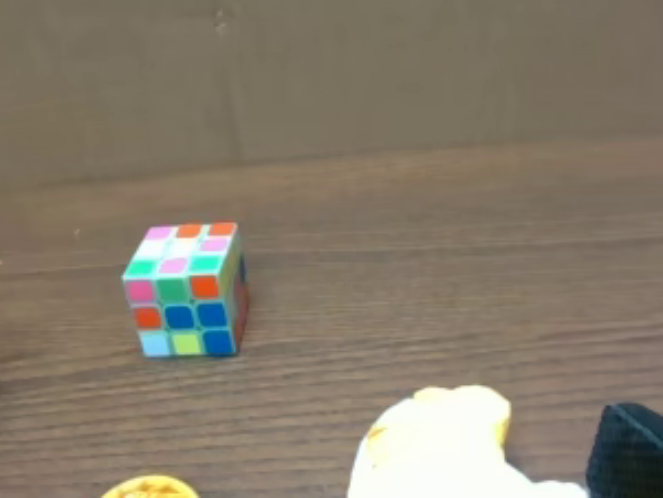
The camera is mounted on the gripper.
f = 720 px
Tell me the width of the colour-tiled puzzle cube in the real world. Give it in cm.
Looks like 6.8 centimetres.
